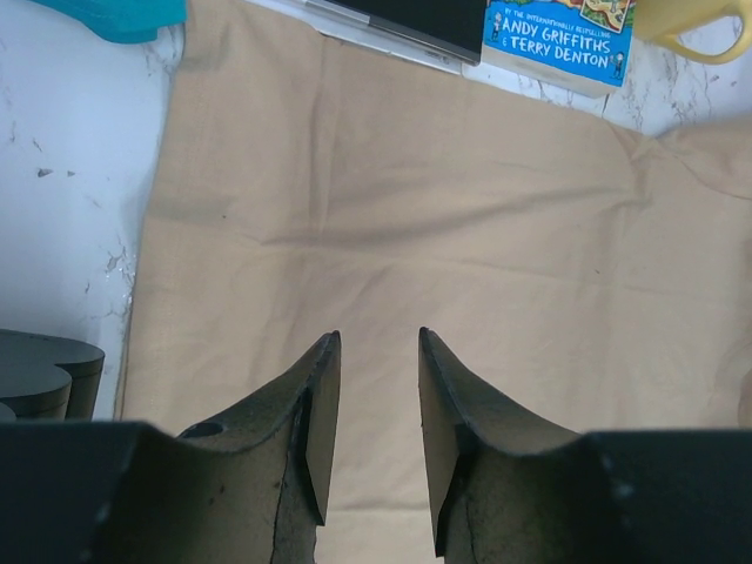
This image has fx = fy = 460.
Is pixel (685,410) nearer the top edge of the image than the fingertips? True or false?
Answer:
false
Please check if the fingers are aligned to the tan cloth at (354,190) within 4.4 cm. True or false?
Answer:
false
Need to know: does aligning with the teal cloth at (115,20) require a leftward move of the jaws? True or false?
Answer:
true
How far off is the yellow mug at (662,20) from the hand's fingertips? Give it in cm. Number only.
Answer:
40.2
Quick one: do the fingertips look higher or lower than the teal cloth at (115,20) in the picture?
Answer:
lower
